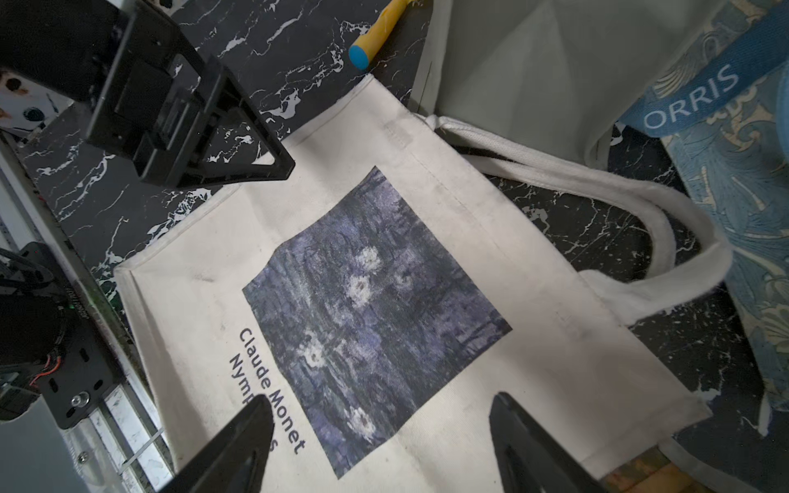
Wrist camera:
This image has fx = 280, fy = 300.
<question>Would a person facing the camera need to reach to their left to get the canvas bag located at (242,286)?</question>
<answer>no</answer>
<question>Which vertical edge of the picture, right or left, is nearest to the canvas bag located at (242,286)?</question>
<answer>left</answer>
